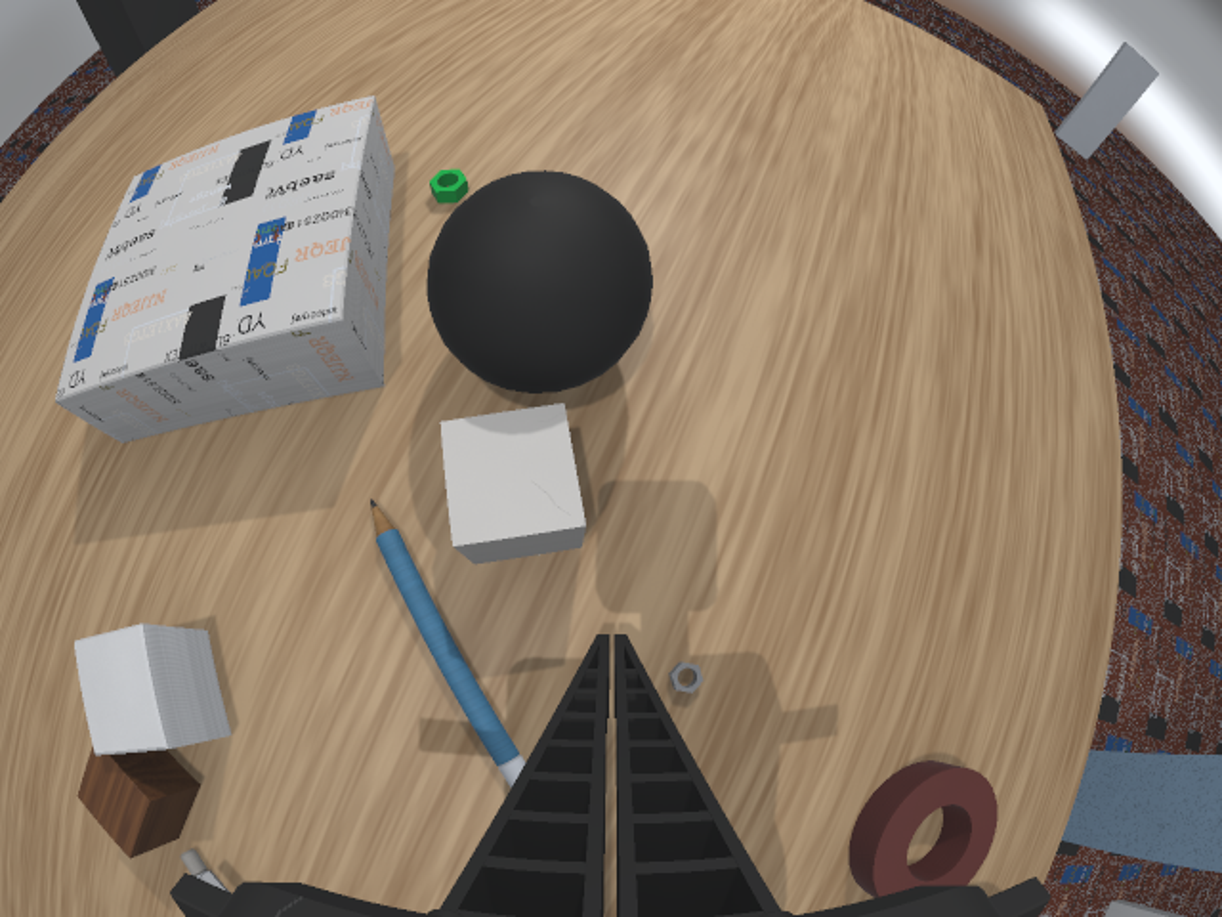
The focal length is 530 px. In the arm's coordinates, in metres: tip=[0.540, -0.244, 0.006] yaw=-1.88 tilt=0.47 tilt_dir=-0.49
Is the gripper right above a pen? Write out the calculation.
Pen: pixel (445, 650)
Where the gripper would land: (606, 651)
Offset right in the picture: about -0.052 m
Offset up in the picture: about -0.001 m
Picture right, in the arm's axes = (cos(yaw), sin(yaw)) = (cos(-1.88), sin(-1.88)) = (-0.304, -0.953)
Picture up, in the arm's axes = (-sin(yaw), cos(yaw)) = (0.953, -0.304)
Move = offset right * picture right + offset up * picture up = -0.052 * (-0.304, -0.953) + (-0.001) * (0.953, -0.304) = (0.015, 0.050) m
Goal = tip + move = (0.540, -0.244) + (0.015, 0.050) = (0.555, -0.194) m
Distance to move = sqrt(0.015^2 + 0.050^2) = 0.052 m
Lined up (within 0.02 m)? 0.052 >= 0.02, so no
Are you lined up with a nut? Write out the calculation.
Nut: pixel (695, 677)
Where the gripper would land: (606, 651)
Offset right in the picture: about 0.029 m
Offset up in the picture: about -0.010 m
Picture right, in the arm's axes = (cos(yaw), sin(yaw)) = (cos(-1.88), sin(-1.88)) = (-0.304, -0.953)
Picture up, in the arm's axes = (-sin(yaw), cos(yaw)) = (0.953, -0.304)
Move = offset right * picture right + offset up * picture up = 0.029 * (-0.304, -0.953) + (-0.010) * (0.953, -0.304) = (-0.018, -0.025) m
Goal = tip + move = (0.540, -0.244) + (-0.018, -0.025) = (0.522, -0.269) m
Distance to move = sqrt((-0.018)^2 + (-0.025)^2) = 0.031 m
Lined up (within 0.02 m)? 0.031 >= 0.02, so no
